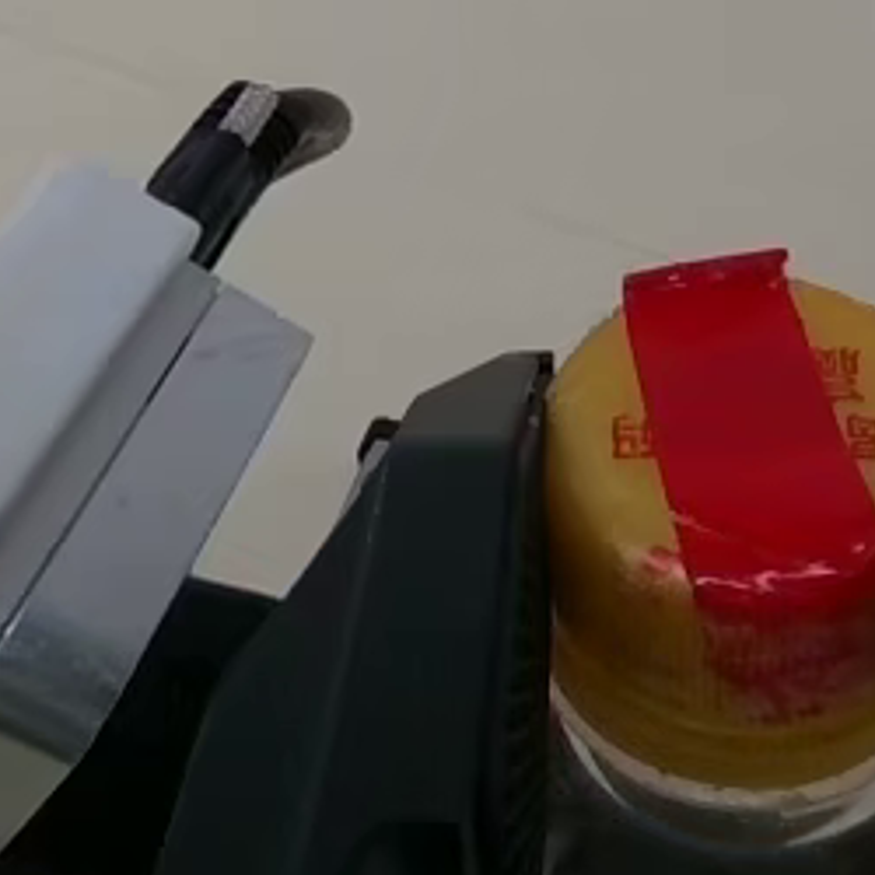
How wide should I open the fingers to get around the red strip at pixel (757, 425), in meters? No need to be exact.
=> ~0.01 meters
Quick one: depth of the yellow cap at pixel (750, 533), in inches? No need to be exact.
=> ~3 inches
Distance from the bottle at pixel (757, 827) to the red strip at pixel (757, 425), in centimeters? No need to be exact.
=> ~3 centimeters
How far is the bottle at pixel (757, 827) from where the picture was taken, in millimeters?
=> ~91 millimeters
